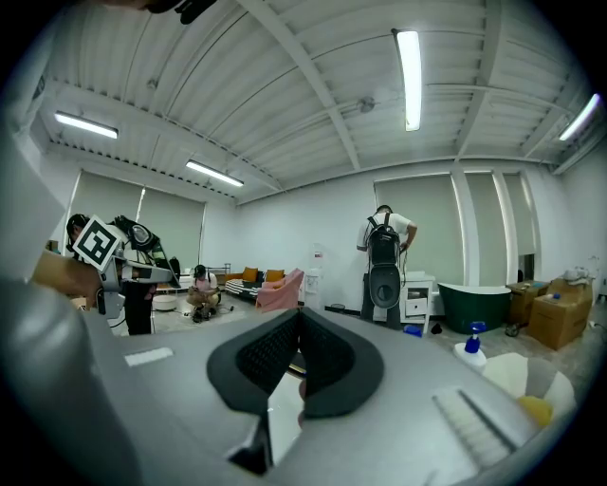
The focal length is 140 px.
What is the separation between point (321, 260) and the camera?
258.8 cm

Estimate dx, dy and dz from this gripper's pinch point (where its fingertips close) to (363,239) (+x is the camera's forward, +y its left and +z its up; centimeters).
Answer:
(157.2, -78.2, 4.6)

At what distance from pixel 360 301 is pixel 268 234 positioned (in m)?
2.620

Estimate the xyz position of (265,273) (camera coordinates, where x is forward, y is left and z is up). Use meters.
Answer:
(3.530, 0.899, -0.881)

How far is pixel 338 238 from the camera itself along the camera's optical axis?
108.19 inches

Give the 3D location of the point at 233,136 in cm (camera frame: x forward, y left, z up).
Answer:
(184.8, 104.3, 161.0)

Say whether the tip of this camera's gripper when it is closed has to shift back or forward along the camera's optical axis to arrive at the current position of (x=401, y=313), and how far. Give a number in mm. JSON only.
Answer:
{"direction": "forward", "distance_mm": 1503}

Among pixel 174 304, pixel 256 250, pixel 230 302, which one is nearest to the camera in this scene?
pixel 174 304

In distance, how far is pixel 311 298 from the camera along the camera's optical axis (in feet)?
8.101

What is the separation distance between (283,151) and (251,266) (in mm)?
2965

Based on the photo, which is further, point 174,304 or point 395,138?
point 174,304

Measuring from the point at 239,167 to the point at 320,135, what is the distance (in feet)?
5.158

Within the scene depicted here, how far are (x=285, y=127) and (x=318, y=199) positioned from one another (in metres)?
1.627

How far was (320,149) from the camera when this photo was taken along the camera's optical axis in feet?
7.326

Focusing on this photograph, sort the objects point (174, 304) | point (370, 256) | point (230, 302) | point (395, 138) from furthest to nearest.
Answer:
1. point (230, 302)
2. point (174, 304)
3. point (395, 138)
4. point (370, 256)

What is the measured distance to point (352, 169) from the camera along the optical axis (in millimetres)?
2536

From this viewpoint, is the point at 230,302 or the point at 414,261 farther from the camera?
the point at 230,302

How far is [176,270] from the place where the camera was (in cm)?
295.5

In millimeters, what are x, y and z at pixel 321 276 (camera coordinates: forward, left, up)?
(2515, -367, -674)

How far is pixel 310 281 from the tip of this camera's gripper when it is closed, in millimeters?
2529

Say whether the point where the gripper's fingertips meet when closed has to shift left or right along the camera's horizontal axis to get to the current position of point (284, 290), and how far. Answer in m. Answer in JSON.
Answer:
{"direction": "left", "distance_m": 0.229}

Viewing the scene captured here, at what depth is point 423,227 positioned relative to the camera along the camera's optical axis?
207.2 cm

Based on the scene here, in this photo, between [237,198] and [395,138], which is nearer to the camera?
[395,138]

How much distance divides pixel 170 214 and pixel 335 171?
415.6 cm

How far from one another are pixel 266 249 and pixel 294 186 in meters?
1.719

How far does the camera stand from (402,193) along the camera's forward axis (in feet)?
7.555

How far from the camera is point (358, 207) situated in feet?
8.598
